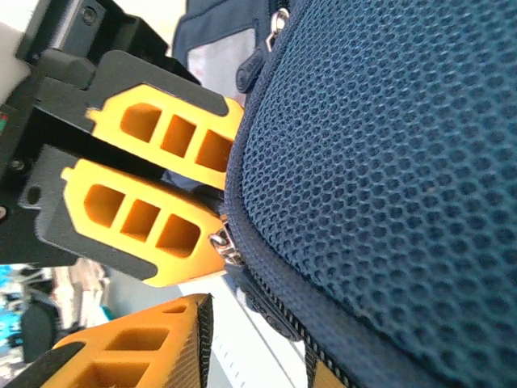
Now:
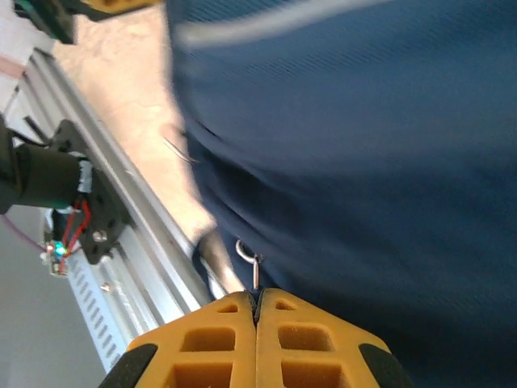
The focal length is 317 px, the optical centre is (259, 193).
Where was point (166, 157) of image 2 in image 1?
hidden
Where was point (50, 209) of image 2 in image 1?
hidden
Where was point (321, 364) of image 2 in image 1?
on the gripper
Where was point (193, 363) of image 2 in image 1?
on the gripper
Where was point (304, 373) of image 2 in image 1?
on the gripper
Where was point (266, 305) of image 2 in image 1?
on the gripper
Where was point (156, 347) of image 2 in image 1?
on the gripper
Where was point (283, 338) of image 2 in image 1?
on the gripper
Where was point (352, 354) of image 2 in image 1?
on the gripper
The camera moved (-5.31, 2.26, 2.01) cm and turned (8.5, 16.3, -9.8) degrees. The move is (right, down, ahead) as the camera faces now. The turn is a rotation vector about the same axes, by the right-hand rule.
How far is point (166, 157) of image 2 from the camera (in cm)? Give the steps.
Same point in image 1: hidden, so can't triangulate
Estimated depth ≈ 30.1 cm
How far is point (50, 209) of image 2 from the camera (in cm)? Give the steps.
Same point in image 1: hidden, so can't triangulate
Estimated depth ≈ 34.3 cm
